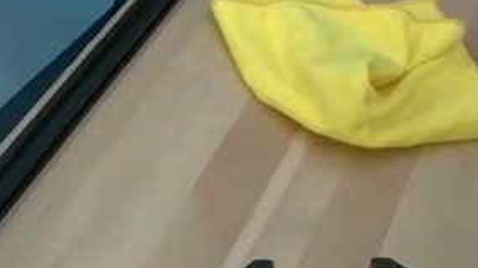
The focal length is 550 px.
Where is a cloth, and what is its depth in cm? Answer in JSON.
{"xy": [363, 68], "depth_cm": 39.4}
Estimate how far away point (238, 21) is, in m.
0.46
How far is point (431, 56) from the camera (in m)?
0.47
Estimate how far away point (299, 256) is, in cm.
38.7
